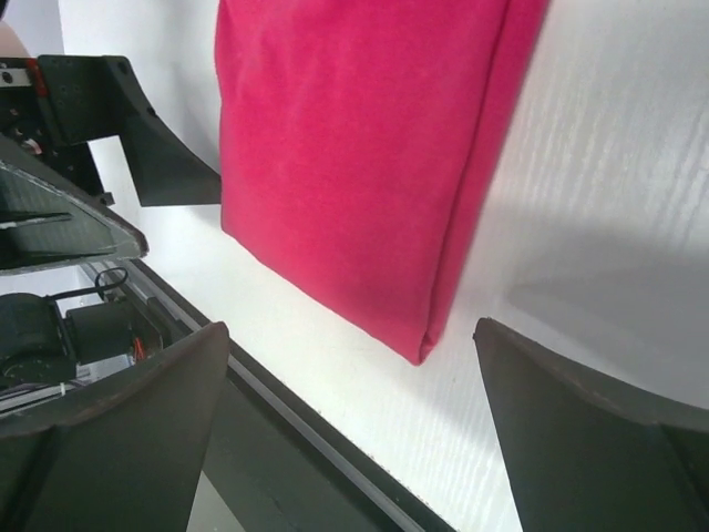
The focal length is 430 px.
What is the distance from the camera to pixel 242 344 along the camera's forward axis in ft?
1.049

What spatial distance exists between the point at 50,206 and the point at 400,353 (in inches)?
7.04

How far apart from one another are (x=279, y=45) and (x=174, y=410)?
16.2 cm

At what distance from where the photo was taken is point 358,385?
0.752ft

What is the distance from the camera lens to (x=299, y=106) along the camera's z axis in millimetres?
190

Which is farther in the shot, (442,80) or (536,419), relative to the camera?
(442,80)

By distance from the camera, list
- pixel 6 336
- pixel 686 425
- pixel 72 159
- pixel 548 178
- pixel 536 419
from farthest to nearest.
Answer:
pixel 6 336
pixel 72 159
pixel 548 178
pixel 536 419
pixel 686 425

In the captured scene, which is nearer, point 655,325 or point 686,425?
point 686,425

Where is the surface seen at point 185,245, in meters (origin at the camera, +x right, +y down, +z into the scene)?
(-0.144, -0.023, 0.366)

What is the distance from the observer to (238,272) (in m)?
0.305

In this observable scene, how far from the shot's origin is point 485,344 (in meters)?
0.136

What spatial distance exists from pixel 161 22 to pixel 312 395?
1.003ft

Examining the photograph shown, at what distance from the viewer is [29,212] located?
0.207m

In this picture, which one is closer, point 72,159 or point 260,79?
point 260,79

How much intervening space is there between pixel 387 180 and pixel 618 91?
0.081m

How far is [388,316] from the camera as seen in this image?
18.9cm

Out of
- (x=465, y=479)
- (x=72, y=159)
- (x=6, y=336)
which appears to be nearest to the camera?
(x=465, y=479)

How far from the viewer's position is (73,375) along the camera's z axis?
0.431 meters

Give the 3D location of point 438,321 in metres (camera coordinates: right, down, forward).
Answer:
(0.034, 0.021, 0.179)

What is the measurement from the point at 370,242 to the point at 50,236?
15.9cm

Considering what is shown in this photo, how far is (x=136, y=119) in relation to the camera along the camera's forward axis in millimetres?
286

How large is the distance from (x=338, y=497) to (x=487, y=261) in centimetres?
17.5

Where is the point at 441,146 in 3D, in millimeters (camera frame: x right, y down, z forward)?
(31, -45, 155)
